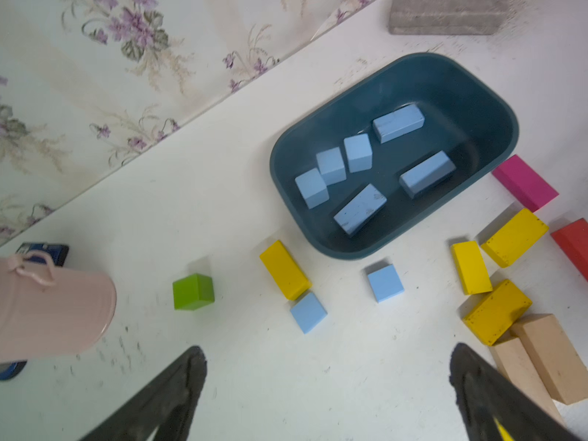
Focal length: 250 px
Prompt: With sorted(objs, key=lambda o: o.x), would the loose blue cube at (385, 283) appear after or before a detection at the image's centre column?
Response: after

Prompt: If the robot pushed the green cube at (193, 291) sideways toward the loose blue cube at (385, 283), would it push to the left or right, as seen by the camera?
Response: right

Prompt: If this photo were mirrored top-to-bottom, would the blue building blocks at (357, 153) appear on the left or right of the green cube at (193, 291)?
Response: right

